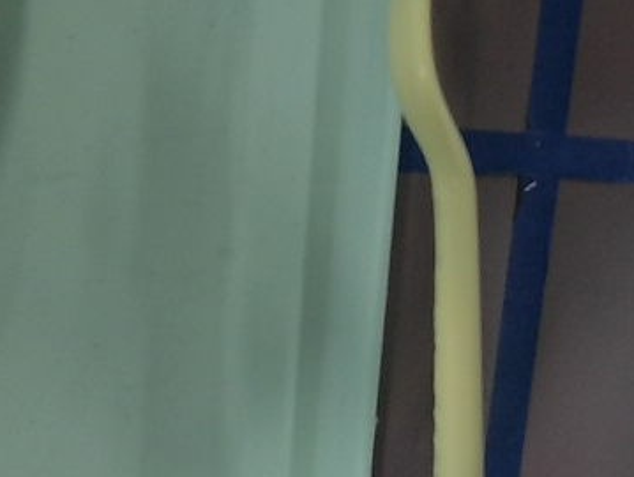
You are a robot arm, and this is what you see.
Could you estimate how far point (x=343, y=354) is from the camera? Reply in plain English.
From the lens, point (x=343, y=354) is about 7.0in away.

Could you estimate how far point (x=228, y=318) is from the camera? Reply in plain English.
From the lens, point (x=228, y=318) is about 6.8in away.

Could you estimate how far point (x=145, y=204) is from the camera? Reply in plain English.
From the lens, point (x=145, y=204) is about 6.5in away.

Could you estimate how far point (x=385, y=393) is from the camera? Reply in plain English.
From the lens, point (x=385, y=393) is about 7.2in away.

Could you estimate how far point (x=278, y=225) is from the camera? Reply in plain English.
From the lens, point (x=278, y=225) is about 6.7in away.

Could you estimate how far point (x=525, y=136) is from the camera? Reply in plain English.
From the lens, point (x=525, y=136) is about 7.1in away.

